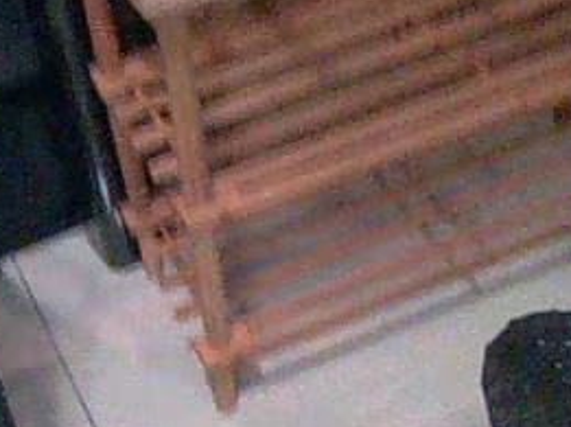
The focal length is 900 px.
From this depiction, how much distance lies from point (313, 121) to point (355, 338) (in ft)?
0.867

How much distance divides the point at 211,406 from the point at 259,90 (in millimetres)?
300

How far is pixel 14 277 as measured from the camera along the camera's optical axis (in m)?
0.960

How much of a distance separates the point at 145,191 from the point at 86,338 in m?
0.168

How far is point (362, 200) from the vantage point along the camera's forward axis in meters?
0.966

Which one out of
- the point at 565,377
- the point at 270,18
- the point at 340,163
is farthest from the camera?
the point at 270,18

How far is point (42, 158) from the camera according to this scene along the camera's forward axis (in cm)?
92.0

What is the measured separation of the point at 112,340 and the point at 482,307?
1.212 feet

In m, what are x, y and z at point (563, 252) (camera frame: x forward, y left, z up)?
(0.957, -0.280, -0.043)

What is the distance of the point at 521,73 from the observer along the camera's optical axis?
74.7 cm

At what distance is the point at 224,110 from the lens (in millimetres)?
728

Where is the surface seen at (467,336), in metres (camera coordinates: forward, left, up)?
(0.881, -0.172, -0.119)

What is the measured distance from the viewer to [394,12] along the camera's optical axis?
79.8cm

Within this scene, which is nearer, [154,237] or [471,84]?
[471,84]

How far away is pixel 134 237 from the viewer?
0.931m

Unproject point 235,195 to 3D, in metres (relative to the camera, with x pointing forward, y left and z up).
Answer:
(0.650, 0.038, 0.012)

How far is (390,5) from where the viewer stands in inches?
32.09

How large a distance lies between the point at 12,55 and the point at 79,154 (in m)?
0.134

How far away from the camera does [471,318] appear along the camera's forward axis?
2.935ft

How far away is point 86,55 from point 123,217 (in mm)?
190

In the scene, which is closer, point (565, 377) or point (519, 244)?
point (565, 377)

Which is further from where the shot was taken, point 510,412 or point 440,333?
point 440,333

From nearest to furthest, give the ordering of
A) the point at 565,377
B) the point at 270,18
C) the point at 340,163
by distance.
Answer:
the point at 565,377
the point at 340,163
the point at 270,18
